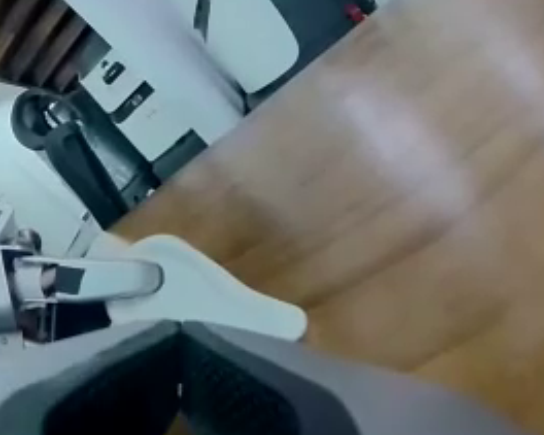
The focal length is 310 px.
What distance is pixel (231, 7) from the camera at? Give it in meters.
Depth: 1.116 meters.

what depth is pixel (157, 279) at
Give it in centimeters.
Approximately 22.3 centimeters.

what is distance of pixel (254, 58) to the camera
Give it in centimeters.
Close to 126.8 centimeters.

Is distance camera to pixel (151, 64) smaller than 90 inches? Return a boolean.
True

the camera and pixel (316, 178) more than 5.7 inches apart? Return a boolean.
True

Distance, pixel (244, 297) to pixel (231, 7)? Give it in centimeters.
About 130.1 centimeters, straight-line.

